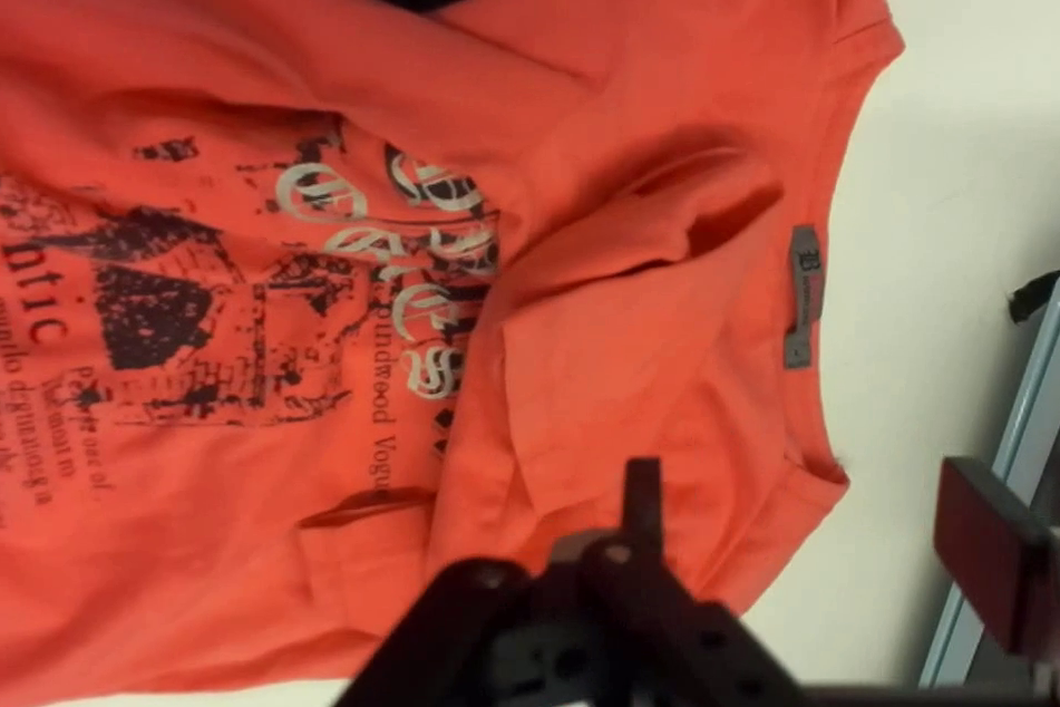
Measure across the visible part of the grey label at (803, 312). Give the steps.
Actual size ≈ 6.5 cm
Opposite edges: (800, 368), (809, 225)
Apparent size = √((809 - 800)² + (368 - 225)²) = 143 px
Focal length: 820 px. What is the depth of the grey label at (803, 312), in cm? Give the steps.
Depth = focal length · actual size / apparent size = 820 · 6.5 / 143 = 37.3 cm
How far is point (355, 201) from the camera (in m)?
0.255
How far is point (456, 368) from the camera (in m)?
0.329
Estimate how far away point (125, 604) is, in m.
0.313
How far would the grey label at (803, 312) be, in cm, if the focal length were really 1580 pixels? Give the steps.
Depth = focal length · actual size / apparent size = 1580 · 6.5 / 143 = 71.8 cm
